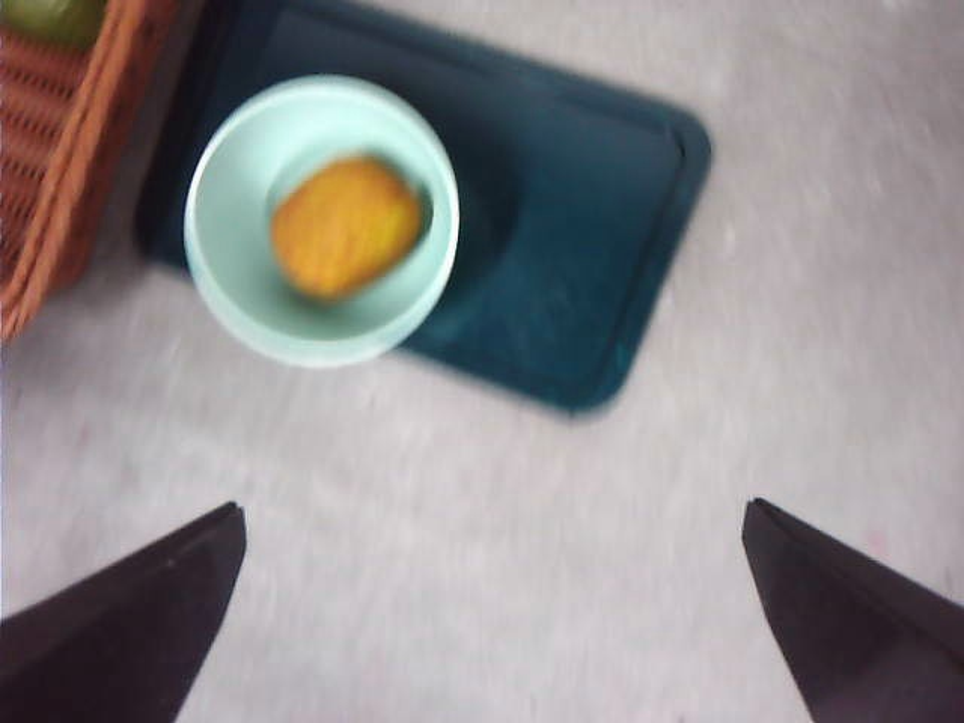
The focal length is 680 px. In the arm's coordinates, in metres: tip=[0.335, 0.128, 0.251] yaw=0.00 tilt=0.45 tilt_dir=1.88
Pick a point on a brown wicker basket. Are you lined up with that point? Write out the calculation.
Brown wicker basket: at (57, 187)
Spot straight below the gripper: (556, 441)
Offset right in the image ≈ -0.217 m
Offset up in the image ≈ 0.113 m
Image right, in the arm's axes = (cos(yaw), sin(yaw)) = (cos(0.00), sin(0.00)) = (1.000, 0.000)
Image up, in the arm's axes = (-sin(yaw), cos(yaw)) = (0.000, 1.000)
Move = offset right · image right + offset up · image up = -0.217 · (1.000, 0.000) + 0.113 · (0.000, 1.000) = (-0.217, 0.113) m
Goal = tip + move = (0.335, 0.128) + (-0.217, 0.113) = (0.118, 0.241) m
Distance to move = √((-0.217)² + 0.113²) = 0.245 m
Lined up (within 0.02 m)? 0.245 ≥ 0.02, so no
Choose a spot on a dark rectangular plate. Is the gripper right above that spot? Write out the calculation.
Dark rectangular plate: at (580, 173)
Spot straight below the gripper: (556, 441)
Offset right in the image ≈ 0.011 m
Offset up in the image ≈ 0.134 m
Image right, in the arm's axes = (cos(yaw), sin(yaw)) = (cos(0.00), sin(0.00)) = (1.000, 0.000)
Image up, in the arm's axes = (-sin(yaw), cos(yaw)) = (0.000, 1.000)
Move = offset right · image right + offset up · image up = 0.011 · (1.000, 0.000) + 0.134 · (0.000, 1.000) = (0.011, 0.134) m
Goal = tip + move = (0.335, 0.128) + (0.011, 0.134) = (0.346, 0.262) m
Distance to move = √(0.011² + 0.134²) = 0.134 m
Lined up (within 0.02 m)? 0.134 ≥ 0.02, so no
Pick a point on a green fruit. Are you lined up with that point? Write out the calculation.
Green fruit: at (68, 23)
Spot straight below the gripper: (556, 441)
Offset right in the image ≈ -0.223 m
Offset up in the image ≈ 0.193 m
Image right, in the arm's axes = (cos(yaw), sin(yaw)) = (cos(0.00), sin(0.00)) = (1.000, 0.000)
Image up, in the arm's axes = (-sin(yaw), cos(yaw)) = (0.000, 1.000)
Move = offset right · image right + offset up · image up = -0.223 · (1.000, 0.000) + 0.193 · (0.000, 1.000) = (-0.223, 0.193) m
Goal = tip + move = (0.335, 0.128) + (-0.223, 0.193) = (0.112, 0.321) m
Distance to move = √((-0.223)² + 0.193²) = 0.295 m
Lined up (within 0.02 m)? 0.295 ≥ 0.02, so no
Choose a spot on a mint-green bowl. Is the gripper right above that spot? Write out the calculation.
Mint-green bowl: at (303, 124)
Spot straight below the gripper: (556, 441)
Offset right in the image ≈ -0.114 m
Offset up in the image ≈ 0.146 m
Image right, in the arm's axes = (cos(yaw), sin(yaw)) = (cos(0.00), sin(0.00)) = (1.000, 0.000)
Image up, in the arm's axes = (-sin(yaw), cos(yaw)) = (0.000, 1.000)
Move = offset right · image right + offset up · image up = -0.114 · (1.000, 0.000) + 0.146 · (0.000, 1.000) = (-0.114, 0.146) m
Goal = tip + move = (0.335, 0.128) + (-0.114, 0.146) = (0.221, 0.274) m
Distance to move = √((-0.114)² + 0.146²) = 0.185 m
Lined up (within 0.02 m)? 0.185 ≥ 0.02, so no
